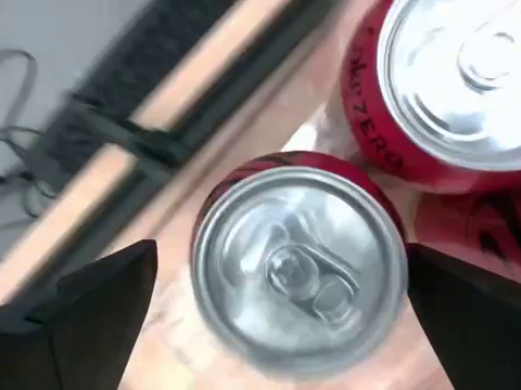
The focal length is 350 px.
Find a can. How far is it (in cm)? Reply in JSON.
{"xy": [301, 267], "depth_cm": 8.0}
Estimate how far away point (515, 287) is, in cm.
7.5
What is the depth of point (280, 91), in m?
0.203
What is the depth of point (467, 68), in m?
0.076
